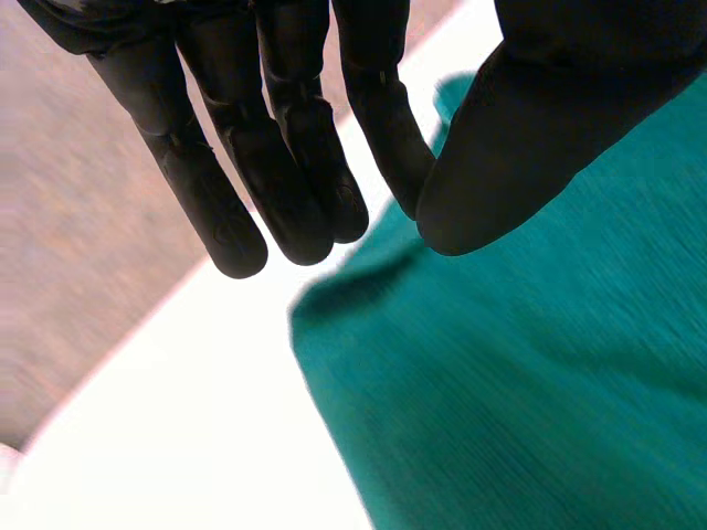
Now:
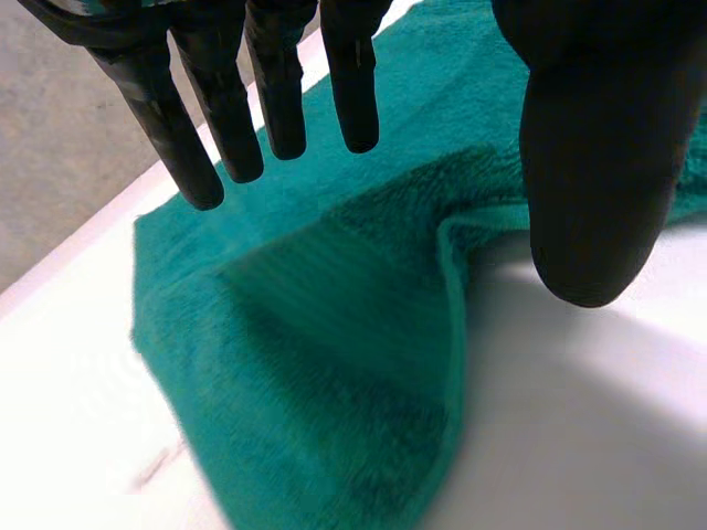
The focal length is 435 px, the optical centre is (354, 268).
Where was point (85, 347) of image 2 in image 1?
[161, 496]
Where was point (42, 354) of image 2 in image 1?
[115, 498]
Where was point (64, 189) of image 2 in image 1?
[117, 299]
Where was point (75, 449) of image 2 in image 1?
out of view
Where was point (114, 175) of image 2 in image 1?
[161, 280]
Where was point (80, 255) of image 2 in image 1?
[137, 371]
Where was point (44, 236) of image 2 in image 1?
[99, 346]
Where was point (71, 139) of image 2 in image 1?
[122, 252]
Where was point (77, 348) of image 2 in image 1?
[153, 496]
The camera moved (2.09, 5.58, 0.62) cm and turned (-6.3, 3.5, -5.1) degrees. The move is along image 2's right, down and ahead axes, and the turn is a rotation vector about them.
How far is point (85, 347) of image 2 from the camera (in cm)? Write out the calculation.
In image 1: (161, 496)
Lens distortion: small
Corrected for the turn = (161, 496) rotated by (6.3, -3.5, 5.1) degrees = (121, 425)
Disparity in y = 425 - 347 = 78 px
Pixels from centre = 425 - 268 = 157 px
Depth = (focal length * move down - pixels from centre * move ahead) / disparity = (435 * 5.58 - 157 * 0.62) / 78 = (2427.3 - 97.34) / 78 = 2329.96 / 78 = 29.9 cm
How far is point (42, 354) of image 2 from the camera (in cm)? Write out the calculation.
In image 1: (115, 498)
Lens distortion: small
Corrected for the turn = (115, 498) rotated by (6.3, -3.5, 5.1) degrees = (74, 425)
Disparity in y = 425 - 354 = 71 px
Pixels from centre = 425 - 268 = 157 px
Depth = (focal length * move down - pixels from centre * move ahead) / disparity = (435 * 5.58 - 157 * 0.62) / 71 = (2427.3 - 97.34) / 71 = 2329.96 / 71 = 32.8 cm
